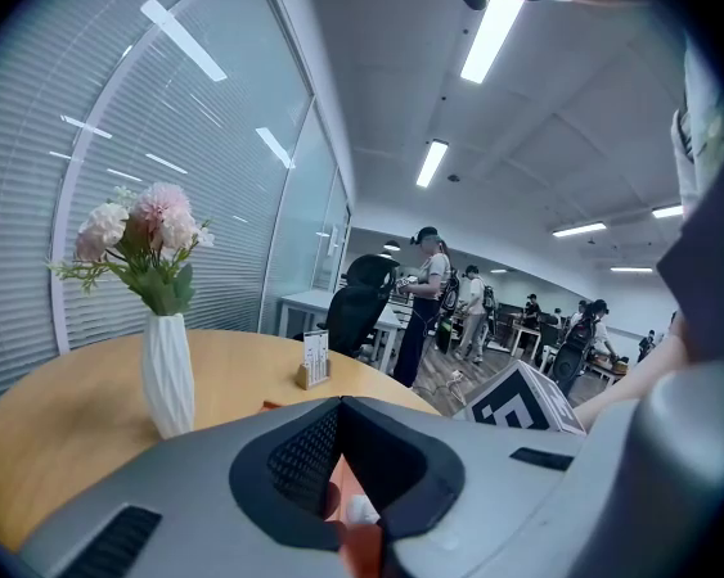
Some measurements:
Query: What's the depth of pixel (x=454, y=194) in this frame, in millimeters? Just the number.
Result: 4204
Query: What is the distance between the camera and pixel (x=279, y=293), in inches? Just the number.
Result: 61.8
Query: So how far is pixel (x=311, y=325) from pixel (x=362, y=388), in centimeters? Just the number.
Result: 170.9
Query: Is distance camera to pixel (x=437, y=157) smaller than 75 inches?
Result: Nope.
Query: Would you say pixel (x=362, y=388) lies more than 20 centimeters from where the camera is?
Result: Yep.
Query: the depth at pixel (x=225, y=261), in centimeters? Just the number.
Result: 85.6
